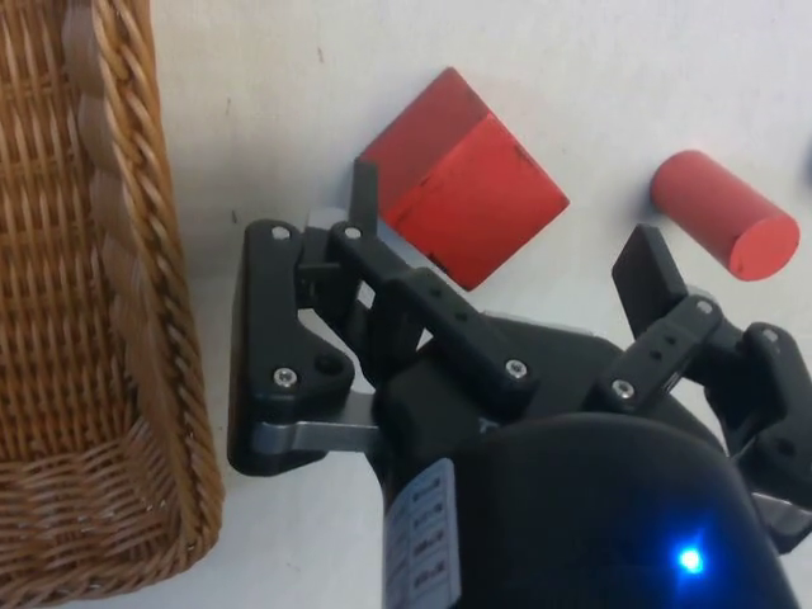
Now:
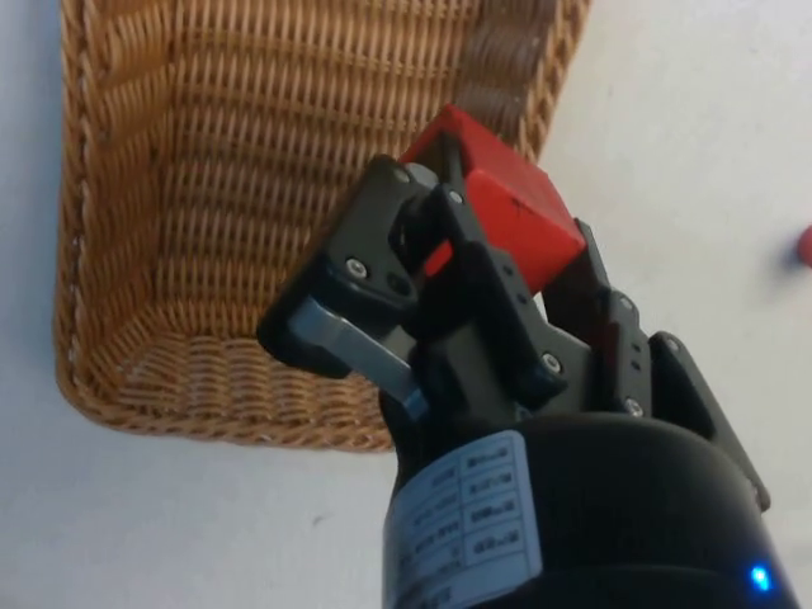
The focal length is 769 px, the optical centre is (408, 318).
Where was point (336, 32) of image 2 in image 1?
out of view
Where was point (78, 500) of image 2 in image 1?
out of view
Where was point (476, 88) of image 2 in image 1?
[83, 99]
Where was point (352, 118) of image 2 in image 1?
out of view
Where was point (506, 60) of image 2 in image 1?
[83, 58]
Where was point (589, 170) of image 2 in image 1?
[328, 163]
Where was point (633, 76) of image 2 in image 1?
[340, 26]
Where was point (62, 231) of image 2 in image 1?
out of view
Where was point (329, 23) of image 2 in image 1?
out of view
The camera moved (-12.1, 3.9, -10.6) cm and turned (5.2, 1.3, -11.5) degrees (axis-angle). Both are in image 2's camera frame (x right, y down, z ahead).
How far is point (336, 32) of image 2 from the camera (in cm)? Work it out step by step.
Same point in image 1: out of view, so can't triangulate
Estimated depth ≈ 33.6 cm
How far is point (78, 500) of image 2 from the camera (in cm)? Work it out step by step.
Same point in image 1: out of view, so can't triangulate
Estimated depth ≈ 46.8 cm
